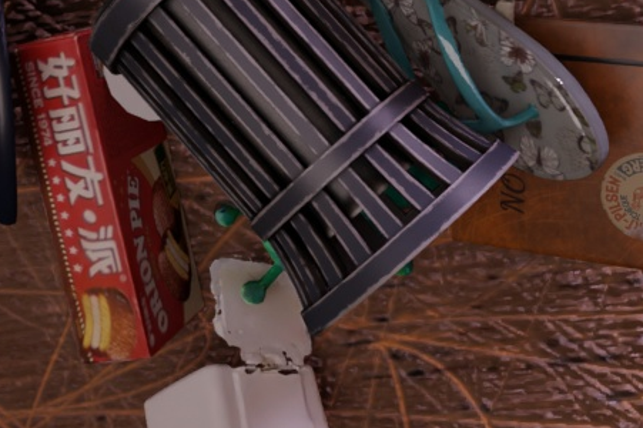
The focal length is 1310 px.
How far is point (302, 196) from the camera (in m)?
0.878
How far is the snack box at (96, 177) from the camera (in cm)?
96.1
